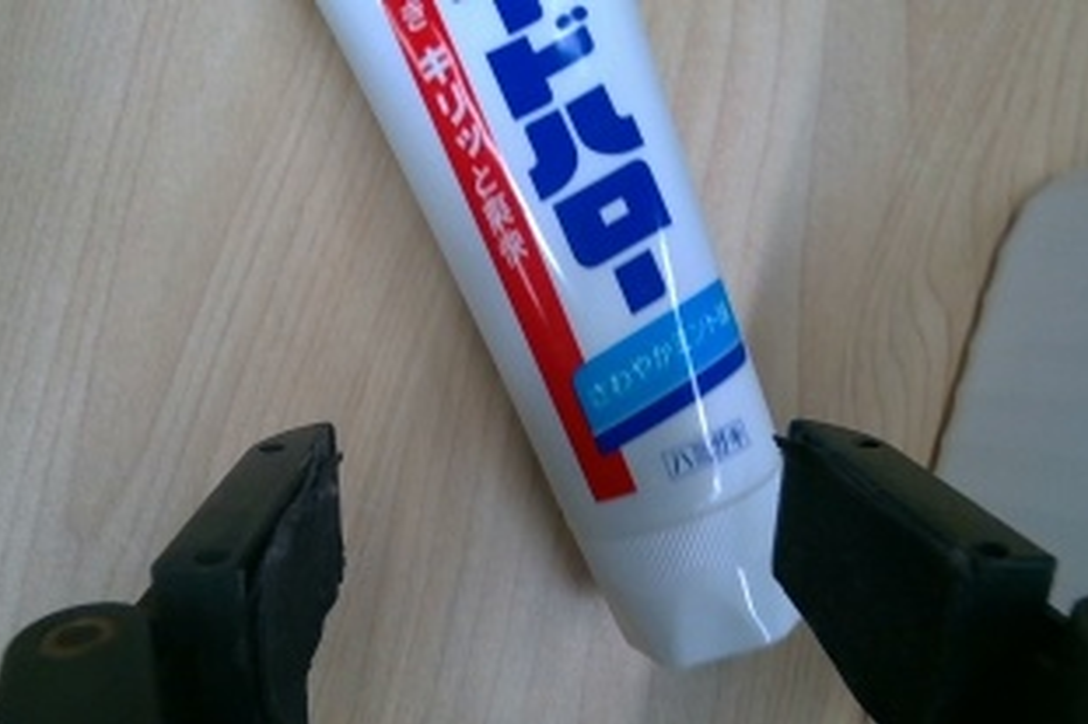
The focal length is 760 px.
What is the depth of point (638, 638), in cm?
14.1
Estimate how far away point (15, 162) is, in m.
0.127
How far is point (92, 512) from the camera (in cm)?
13.6
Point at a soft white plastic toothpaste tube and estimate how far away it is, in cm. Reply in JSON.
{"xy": [509, 82], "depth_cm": 11.8}
